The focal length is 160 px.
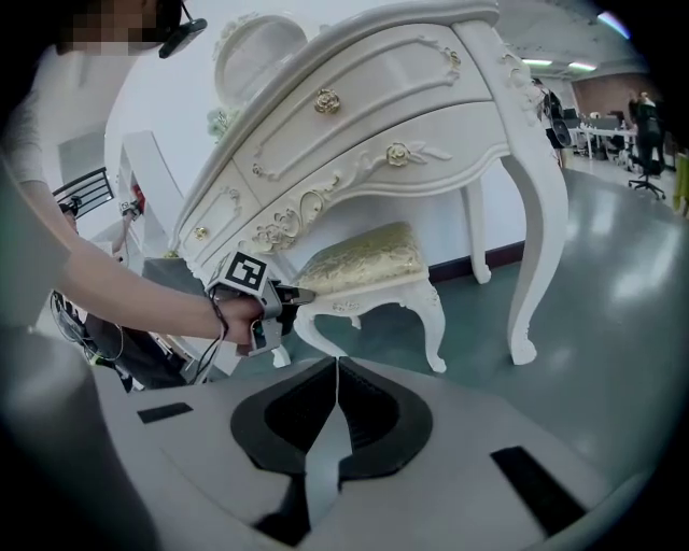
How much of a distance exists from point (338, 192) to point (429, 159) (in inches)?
9.08

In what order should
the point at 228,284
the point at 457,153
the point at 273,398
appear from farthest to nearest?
the point at 457,153
the point at 228,284
the point at 273,398

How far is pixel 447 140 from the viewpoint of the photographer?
253mm

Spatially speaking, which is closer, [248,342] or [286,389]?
[286,389]

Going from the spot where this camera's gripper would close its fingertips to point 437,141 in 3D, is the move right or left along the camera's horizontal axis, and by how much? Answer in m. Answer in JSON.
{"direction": "right", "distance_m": 0.207}

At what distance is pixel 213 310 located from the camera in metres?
0.188

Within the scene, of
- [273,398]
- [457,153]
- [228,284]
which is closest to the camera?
[273,398]

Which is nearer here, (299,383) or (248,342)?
(299,383)

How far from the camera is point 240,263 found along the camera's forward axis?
21.0 centimetres

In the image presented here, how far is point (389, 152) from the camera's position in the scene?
1.006 ft

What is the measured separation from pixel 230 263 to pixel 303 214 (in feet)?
1.040

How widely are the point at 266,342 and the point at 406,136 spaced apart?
1.555ft

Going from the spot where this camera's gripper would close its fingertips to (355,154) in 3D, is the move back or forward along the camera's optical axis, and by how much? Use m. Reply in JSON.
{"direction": "forward", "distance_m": 0.225}

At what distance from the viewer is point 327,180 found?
1.276 ft

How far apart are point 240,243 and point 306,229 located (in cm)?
33.1

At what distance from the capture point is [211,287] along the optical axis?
19.6 cm

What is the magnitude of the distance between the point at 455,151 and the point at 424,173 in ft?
0.292

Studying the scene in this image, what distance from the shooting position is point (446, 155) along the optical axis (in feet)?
0.887

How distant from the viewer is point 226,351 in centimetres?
88.2

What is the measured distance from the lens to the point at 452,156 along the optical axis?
0.876 ft

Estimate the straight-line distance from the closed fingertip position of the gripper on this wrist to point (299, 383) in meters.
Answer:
0.039

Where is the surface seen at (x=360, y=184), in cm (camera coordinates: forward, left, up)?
(36.8, -3.9, 22.3)

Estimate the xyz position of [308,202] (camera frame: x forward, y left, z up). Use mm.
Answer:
(443, 104, 210)

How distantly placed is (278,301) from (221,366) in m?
1.100

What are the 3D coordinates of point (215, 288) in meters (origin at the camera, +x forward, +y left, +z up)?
(0.197, 0.184, -0.020)

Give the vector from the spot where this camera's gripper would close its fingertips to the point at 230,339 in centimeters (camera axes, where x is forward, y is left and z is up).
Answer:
(8.9, 15.5, -3.9)
